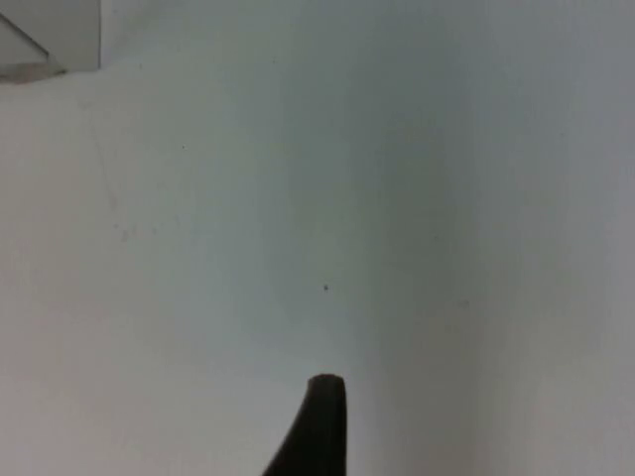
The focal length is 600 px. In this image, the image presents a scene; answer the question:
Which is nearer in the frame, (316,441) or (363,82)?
(316,441)

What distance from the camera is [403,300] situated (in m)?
0.320

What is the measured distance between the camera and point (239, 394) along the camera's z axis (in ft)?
1.047

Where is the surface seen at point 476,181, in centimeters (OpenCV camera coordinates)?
(8.6, -3.9, 32.4)

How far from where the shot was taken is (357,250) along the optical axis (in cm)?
32.3

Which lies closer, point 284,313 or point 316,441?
point 316,441

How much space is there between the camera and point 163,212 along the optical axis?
1.086 ft

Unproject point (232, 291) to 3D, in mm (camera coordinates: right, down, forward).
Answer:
(-45, 19, 325)

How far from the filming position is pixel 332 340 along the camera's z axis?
31.9cm

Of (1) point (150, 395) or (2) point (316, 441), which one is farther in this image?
(1) point (150, 395)

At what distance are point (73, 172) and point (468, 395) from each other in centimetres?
24.4

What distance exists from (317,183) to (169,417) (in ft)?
0.483

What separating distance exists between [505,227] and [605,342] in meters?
0.077

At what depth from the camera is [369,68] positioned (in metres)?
0.333

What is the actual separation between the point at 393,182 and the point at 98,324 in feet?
0.577

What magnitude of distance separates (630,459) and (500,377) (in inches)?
2.95

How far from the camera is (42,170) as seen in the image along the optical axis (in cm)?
33.7

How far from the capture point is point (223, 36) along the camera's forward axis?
1.113 ft

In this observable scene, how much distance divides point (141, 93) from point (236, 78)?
54mm

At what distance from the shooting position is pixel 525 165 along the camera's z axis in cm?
32.4

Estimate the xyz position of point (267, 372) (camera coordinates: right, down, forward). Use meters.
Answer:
(-0.026, 0.062, 0.319)
